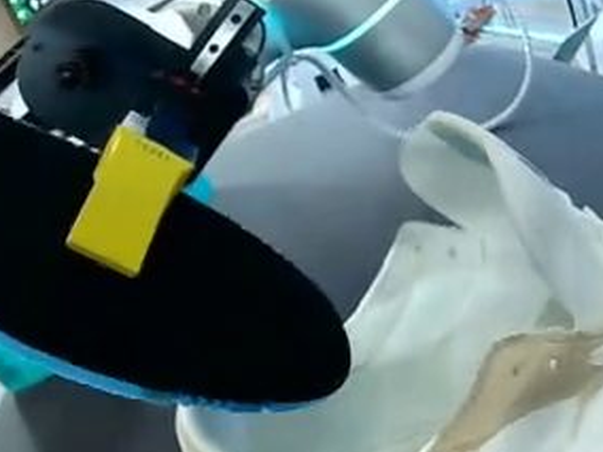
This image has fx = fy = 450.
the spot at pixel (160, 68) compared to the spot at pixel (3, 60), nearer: the spot at pixel (160, 68)
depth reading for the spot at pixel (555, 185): 0.361 metres
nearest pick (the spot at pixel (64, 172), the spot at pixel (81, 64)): the spot at pixel (64, 172)
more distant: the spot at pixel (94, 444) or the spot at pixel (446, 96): the spot at pixel (446, 96)
